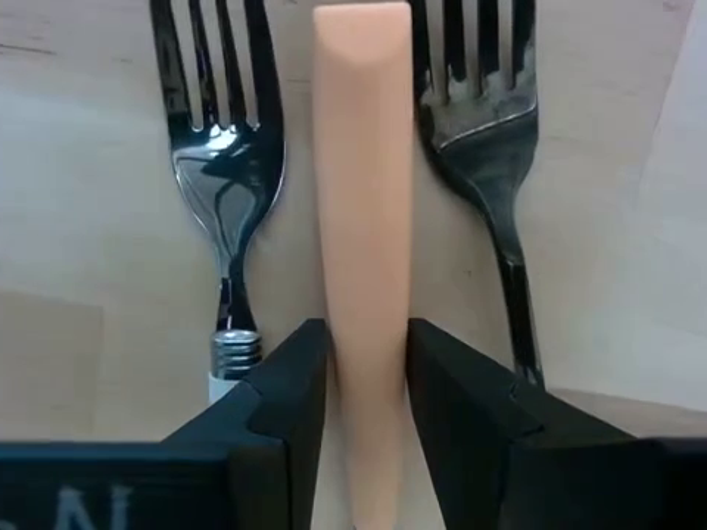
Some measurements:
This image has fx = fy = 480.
Input: Camera distance of pixel [170, 296], in inches?
Output: about 3.9 inches
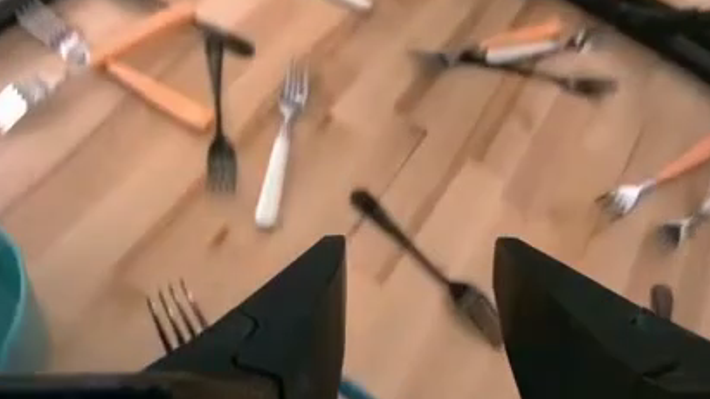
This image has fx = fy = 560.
Input: Camera distance of pixel [697, 139], in inches?
Output: about 23.0 inches
